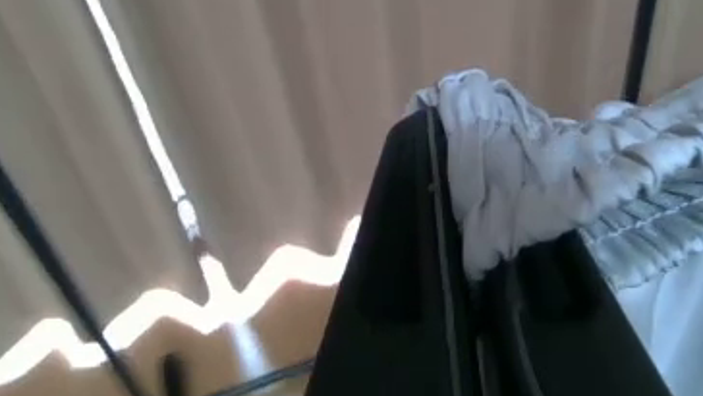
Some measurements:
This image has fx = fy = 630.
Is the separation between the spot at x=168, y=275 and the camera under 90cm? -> no
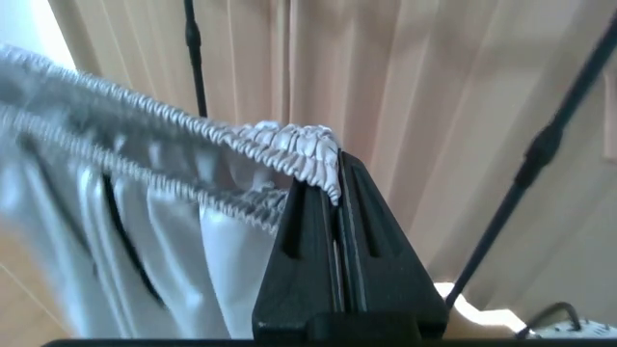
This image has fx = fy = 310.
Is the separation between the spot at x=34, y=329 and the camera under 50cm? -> no
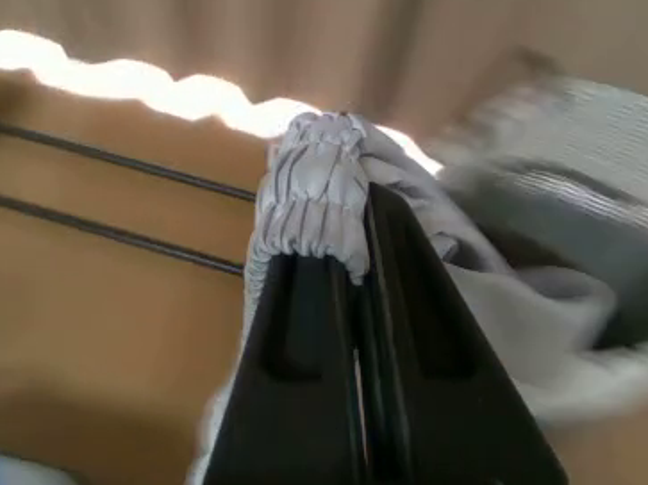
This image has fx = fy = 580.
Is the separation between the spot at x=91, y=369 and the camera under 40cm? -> no
